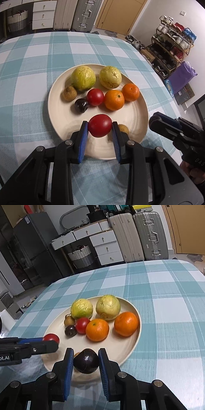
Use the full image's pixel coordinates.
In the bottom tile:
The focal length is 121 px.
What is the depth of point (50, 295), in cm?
49.7
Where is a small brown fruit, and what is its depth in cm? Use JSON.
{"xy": [69, 320], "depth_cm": 26.1}
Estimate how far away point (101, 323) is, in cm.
19.8
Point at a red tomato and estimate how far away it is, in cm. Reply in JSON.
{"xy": [82, 325], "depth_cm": 22.7}
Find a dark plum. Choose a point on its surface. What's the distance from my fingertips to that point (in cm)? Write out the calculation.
Where the fingertips would meet: at (86, 356), depth ~ 12.9 cm
Dark plum: at (86, 361), depth ~ 11.5 cm
Forward = object depth - fingertip depth = 11.5 - 12.9 = -1.4 cm
Right of the fingertips ~ -0.1 cm
Down from the fingertips ~ 0.1 cm
Total distance = sqrt(forward**2 + right**2 + down**2) = sqrt((-1.4)**2 + (-0.1)**2 + 0.1**2) = 1.4 cm
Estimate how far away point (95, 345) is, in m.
0.212
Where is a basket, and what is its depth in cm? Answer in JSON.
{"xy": [81, 257], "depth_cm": 158.7}
